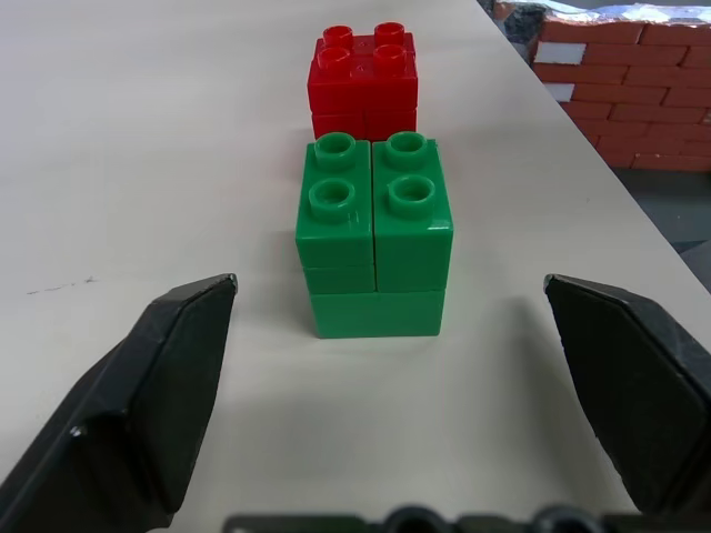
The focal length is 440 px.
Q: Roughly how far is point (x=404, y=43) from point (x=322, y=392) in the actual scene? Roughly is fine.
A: Close to 0.10 m.
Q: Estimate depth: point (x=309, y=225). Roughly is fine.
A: About 0.08 m from the camera.
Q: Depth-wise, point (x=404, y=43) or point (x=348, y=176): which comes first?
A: Going with point (x=348, y=176).
